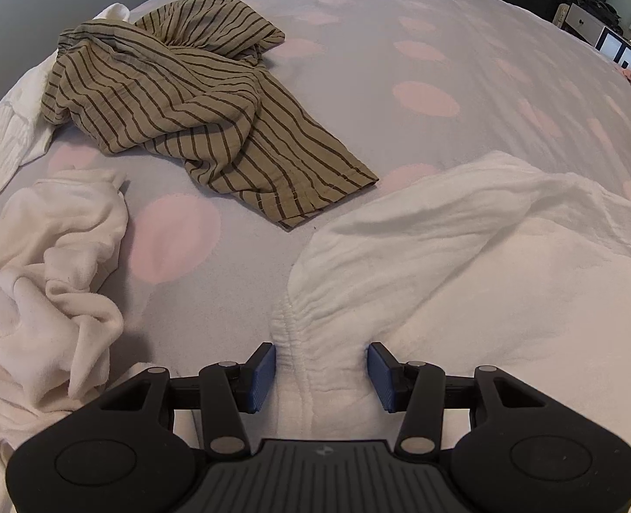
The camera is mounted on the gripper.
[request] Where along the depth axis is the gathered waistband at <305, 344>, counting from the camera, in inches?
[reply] Roughly 5.8 in
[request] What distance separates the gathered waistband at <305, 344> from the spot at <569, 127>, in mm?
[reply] Roughly 451 mm
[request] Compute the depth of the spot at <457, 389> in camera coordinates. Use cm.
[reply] Roughly 8.6 cm
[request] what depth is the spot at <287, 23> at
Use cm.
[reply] Roughly 39.9 cm
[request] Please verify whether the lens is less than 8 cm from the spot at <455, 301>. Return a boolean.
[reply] False
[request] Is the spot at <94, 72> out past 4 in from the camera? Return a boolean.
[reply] True
